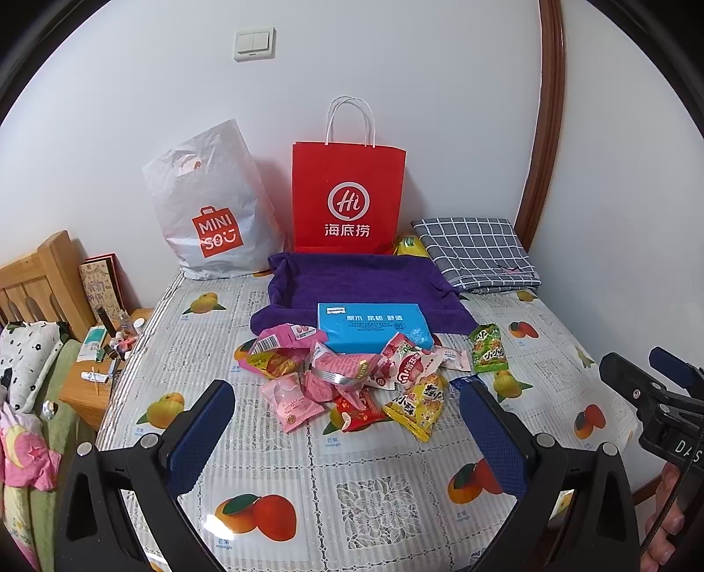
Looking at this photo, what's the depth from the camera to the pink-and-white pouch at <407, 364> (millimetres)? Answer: Approximately 331 millimetres.
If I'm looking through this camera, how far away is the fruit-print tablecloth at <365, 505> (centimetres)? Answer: Depth: 21.8 centimetres.
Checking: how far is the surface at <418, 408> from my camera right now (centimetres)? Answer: I'd say 28.7 centimetres.
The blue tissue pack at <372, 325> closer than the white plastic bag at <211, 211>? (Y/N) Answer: Y
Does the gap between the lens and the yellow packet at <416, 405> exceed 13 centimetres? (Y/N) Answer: Y
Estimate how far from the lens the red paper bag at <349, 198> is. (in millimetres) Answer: About 516 millimetres.
